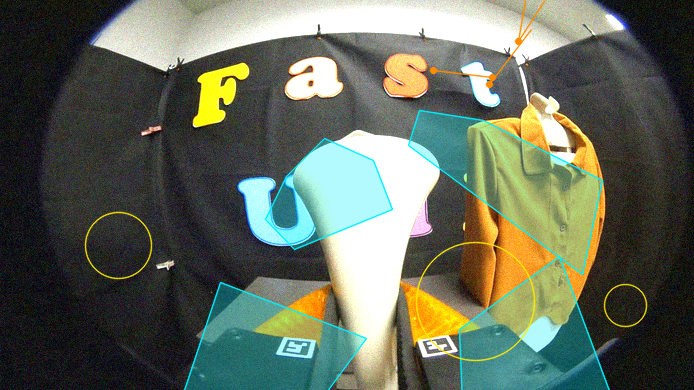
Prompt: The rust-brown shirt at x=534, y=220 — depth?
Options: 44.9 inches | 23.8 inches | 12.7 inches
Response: 12.7 inches

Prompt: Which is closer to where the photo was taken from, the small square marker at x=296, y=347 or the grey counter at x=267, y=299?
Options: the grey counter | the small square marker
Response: the small square marker

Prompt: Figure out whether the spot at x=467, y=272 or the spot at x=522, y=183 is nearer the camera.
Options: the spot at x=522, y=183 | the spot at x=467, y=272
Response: the spot at x=522, y=183

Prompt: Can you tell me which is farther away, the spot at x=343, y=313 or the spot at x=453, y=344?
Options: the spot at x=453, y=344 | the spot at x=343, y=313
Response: the spot at x=343, y=313

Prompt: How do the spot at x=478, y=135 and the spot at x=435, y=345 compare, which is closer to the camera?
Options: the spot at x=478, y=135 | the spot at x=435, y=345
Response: the spot at x=435, y=345

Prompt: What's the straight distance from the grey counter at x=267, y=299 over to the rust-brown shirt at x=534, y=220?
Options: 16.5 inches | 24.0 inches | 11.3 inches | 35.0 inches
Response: 24.0 inches

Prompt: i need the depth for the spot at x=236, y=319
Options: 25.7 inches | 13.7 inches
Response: 13.7 inches

